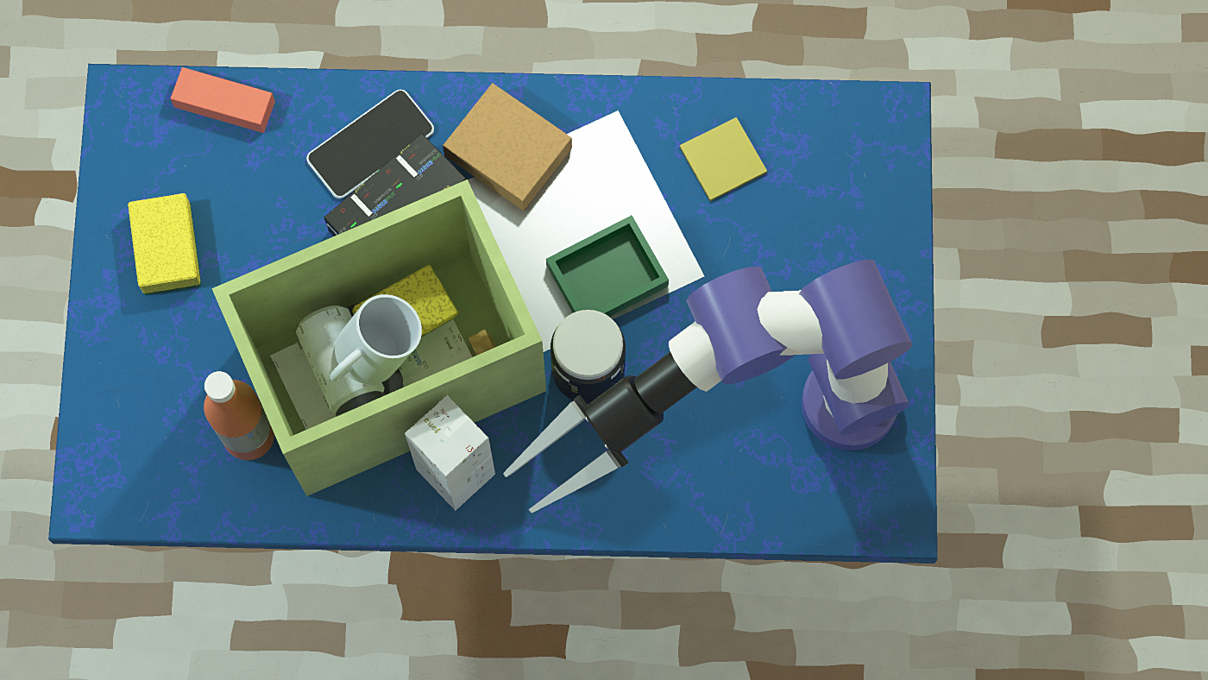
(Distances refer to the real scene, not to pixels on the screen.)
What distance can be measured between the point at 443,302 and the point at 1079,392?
1376 mm

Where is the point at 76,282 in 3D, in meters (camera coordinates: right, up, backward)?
(-0.618, 0.067, -2.858)

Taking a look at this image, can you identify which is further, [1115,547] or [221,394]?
[1115,547]

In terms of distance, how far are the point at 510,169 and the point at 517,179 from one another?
15 mm

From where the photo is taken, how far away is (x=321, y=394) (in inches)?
110.52

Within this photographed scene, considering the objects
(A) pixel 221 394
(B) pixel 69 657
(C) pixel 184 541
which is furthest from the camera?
(B) pixel 69 657

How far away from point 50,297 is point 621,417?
1608 millimetres

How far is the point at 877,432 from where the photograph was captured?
2.777 metres

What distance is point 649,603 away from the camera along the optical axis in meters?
3.695

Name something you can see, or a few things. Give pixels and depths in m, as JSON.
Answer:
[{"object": "box", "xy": [507, 146], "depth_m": 2.865}, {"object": "block", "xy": [223, 99], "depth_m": 2.887}]

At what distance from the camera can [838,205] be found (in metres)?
2.886

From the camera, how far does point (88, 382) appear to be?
2826mm

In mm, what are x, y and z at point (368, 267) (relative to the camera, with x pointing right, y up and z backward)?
(-265, 81, -2744)

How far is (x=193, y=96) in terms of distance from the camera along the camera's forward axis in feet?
9.475

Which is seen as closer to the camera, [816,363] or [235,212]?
[816,363]

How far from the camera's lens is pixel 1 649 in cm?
367.4

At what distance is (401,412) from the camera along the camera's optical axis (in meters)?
2.631

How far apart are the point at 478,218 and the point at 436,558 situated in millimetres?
1167
